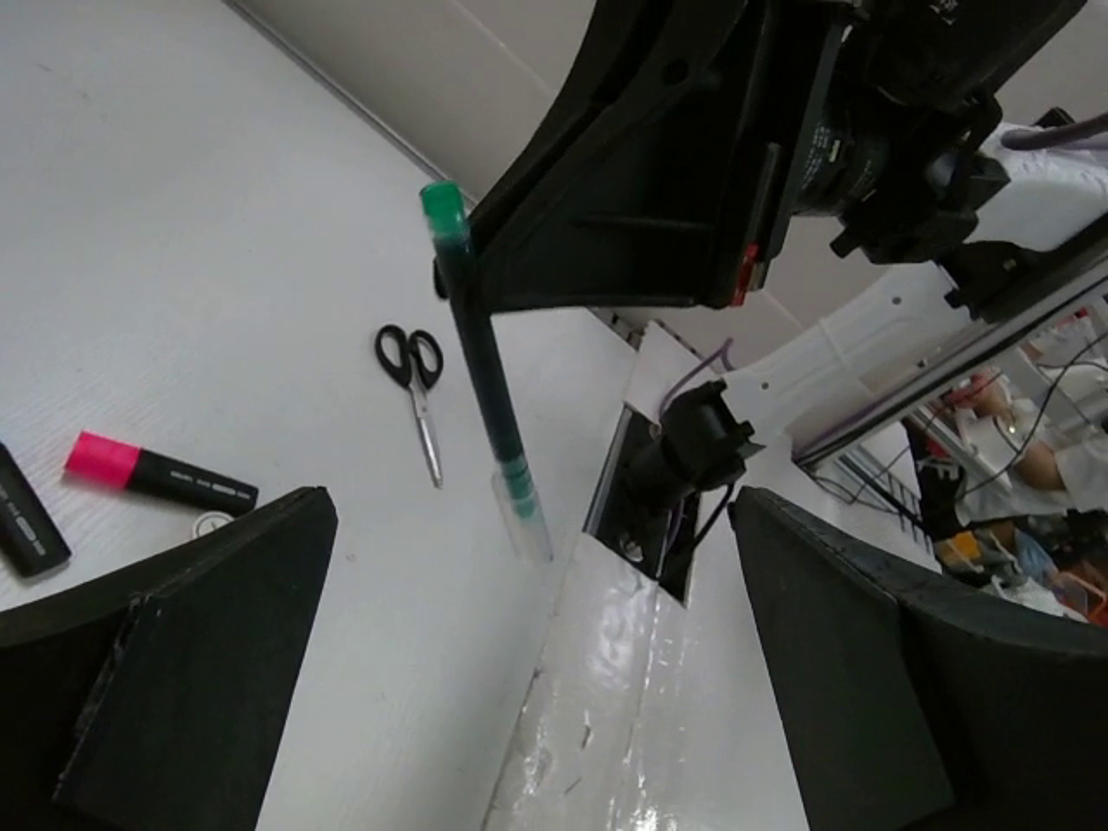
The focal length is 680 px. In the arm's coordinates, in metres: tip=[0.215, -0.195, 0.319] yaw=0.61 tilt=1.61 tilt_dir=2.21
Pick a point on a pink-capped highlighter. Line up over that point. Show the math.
Pink-capped highlighter: pixel (122, 466)
Going straight down, the gripper lands at: (197, 798)
Error right in the picture ≈ -0.099 m
Error up in the picture ≈ 0.156 m
Picture right, in the arm's axes = (cos(yaw), sin(yaw)) = (cos(0.61), sin(0.61)) = (0.820, 0.573)
Picture up, in the arm's axes = (-sin(yaw), cos(yaw)) = (-0.573, 0.820)
Move = error right × picture right + error up × picture up = -0.099 × (0.820, 0.573) + 0.156 × (-0.573, 0.820) = (-0.171, 0.071) m
Target = tip + move = (0.215, -0.195) + (-0.171, 0.071) = (0.044, -0.124) m
Distance to move = √((-0.171)² + 0.071²) = 0.185 m
Lined up already (within 0.02 m)? 0.185 ≥ 0.02, so no
